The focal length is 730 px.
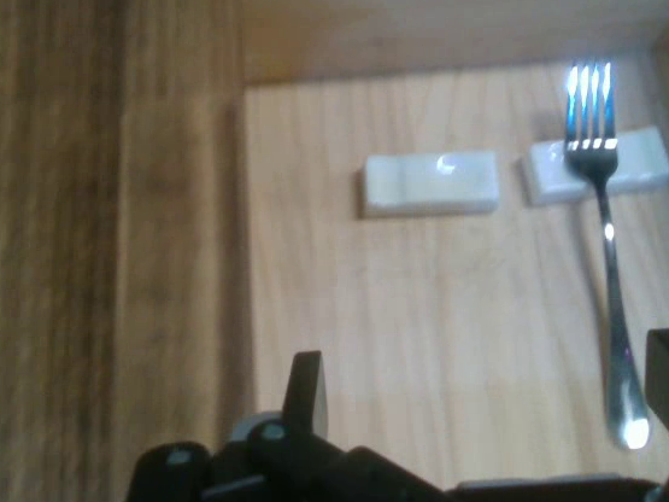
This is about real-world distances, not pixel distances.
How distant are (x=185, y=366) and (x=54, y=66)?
149 millimetres

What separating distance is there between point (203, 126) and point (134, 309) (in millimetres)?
83

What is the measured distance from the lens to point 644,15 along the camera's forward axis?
1.347 ft

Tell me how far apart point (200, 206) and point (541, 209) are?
20.4cm

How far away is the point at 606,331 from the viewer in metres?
0.38

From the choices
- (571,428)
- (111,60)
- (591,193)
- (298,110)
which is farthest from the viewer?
(298,110)

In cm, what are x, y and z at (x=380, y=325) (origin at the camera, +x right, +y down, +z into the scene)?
(2.4, 4.0, 38.8)

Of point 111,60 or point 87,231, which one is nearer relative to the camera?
point 87,231

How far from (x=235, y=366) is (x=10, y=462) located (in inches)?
3.28

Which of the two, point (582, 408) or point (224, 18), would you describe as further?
point (582, 408)

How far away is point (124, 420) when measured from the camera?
0.26m

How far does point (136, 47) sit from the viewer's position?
1.061 feet

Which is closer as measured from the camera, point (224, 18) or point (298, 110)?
point (224, 18)

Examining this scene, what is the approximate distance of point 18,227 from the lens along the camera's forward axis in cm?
29.4

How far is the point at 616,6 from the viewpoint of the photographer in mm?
402

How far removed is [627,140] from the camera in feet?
1.31

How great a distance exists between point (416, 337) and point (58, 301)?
0.18 metres

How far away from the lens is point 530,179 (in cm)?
40.6

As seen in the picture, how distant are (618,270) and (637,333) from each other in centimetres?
3.5

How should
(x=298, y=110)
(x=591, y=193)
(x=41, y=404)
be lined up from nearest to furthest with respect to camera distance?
(x=41, y=404)
(x=591, y=193)
(x=298, y=110)

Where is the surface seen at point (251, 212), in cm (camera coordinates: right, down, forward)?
(-4.7, -2.2, 41.2)

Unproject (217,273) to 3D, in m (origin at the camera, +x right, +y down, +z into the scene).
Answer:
(-0.045, 0.009, 0.283)

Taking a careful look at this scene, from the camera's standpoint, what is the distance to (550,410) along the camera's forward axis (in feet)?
1.22
